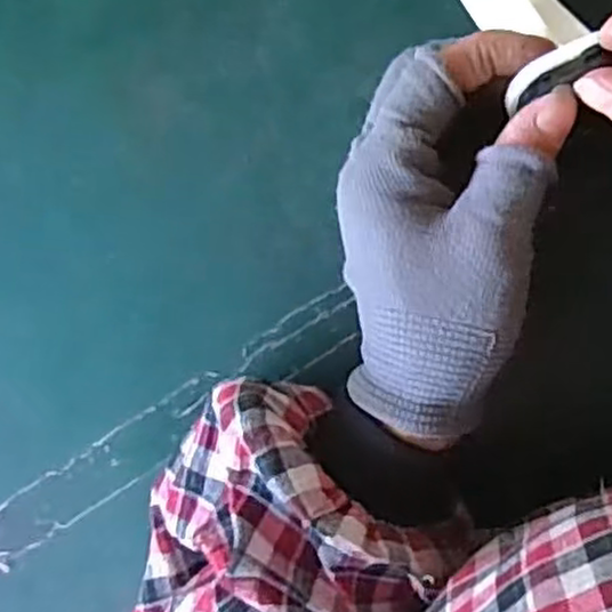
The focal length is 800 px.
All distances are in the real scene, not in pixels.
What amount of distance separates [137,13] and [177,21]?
0.020m

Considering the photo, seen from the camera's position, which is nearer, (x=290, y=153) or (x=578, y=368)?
(x=290, y=153)

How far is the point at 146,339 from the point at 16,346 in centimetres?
6.1

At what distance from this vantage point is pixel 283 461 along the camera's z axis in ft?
0.877

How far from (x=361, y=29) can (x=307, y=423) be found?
0.530ft

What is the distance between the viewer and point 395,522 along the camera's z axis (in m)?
0.277

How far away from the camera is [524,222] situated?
249 mm

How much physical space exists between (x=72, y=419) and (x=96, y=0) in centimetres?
18.7

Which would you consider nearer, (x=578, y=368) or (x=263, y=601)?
(x=263, y=601)

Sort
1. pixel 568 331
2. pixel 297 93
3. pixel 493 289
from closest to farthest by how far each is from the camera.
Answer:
1. pixel 493 289
2. pixel 297 93
3. pixel 568 331

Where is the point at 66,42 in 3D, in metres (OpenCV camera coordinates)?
(-0.109, -0.121, 0.369)

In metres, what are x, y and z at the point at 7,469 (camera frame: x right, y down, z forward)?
(-0.131, 0.071, 0.386)

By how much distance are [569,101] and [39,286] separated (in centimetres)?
24.9

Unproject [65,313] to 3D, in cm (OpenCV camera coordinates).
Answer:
(-10.6, 0.2, 37.7)

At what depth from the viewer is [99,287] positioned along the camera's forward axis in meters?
0.370

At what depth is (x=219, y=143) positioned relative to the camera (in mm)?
345

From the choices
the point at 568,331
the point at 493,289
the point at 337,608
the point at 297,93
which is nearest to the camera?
the point at 493,289

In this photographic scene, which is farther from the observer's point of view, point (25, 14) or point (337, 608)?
point (25, 14)

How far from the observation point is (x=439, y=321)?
0.254 metres

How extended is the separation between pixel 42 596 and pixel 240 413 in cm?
16.4

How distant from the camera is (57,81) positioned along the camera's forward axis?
0.372 metres

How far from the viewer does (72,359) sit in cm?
37.6

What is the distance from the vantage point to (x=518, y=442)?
0.558 meters
